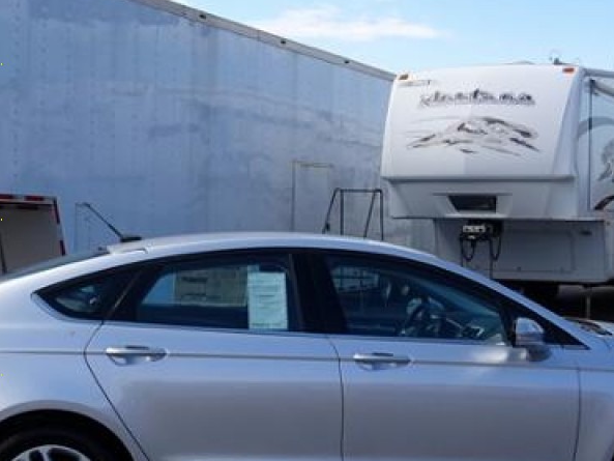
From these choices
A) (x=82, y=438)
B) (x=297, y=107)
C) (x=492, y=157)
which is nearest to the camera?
(x=82, y=438)

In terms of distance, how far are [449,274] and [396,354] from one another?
51cm

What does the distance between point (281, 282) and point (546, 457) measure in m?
1.43

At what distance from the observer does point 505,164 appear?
12.2 m

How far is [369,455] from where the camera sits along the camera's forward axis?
4822 mm

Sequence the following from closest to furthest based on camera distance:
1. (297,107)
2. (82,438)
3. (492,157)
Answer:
(82,438) < (492,157) < (297,107)

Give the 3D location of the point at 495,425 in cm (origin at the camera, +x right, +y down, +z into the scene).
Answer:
(84, 87, 488)

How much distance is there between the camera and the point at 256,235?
17.3 feet

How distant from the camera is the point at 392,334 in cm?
499

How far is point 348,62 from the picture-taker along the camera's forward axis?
16.1 metres

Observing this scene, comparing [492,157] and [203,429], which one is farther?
[492,157]

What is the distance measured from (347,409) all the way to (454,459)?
1.77 ft

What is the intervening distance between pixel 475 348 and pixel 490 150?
24.7 ft

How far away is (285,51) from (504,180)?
3760 mm

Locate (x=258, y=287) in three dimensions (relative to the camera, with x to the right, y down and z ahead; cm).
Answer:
(-22, 26, 500)

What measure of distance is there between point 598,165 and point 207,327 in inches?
350

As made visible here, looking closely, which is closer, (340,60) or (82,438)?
(82,438)

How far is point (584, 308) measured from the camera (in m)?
17.4

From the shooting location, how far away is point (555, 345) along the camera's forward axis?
5.03 meters

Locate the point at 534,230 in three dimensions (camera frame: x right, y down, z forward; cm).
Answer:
(276, 0, 1327)

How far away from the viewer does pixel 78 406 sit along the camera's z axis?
4.62 meters

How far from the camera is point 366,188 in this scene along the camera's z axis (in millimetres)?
16559

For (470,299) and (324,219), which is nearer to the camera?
(470,299)
